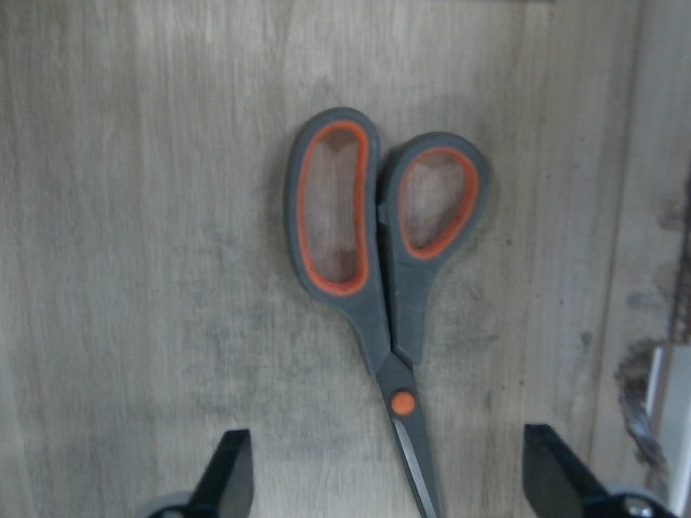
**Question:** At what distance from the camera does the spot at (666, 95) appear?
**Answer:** The camera is separated from the spot at (666, 95) by 190 millimetres.

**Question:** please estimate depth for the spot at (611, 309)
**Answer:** The depth of the spot at (611, 309) is 213 millimetres.

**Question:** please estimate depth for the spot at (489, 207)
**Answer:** The spot at (489, 207) lies at roughly 200 millimetres from the camera.

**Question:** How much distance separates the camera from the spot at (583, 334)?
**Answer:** The camera sees the spot at (583, 334) at a depth of 214 millimetres.

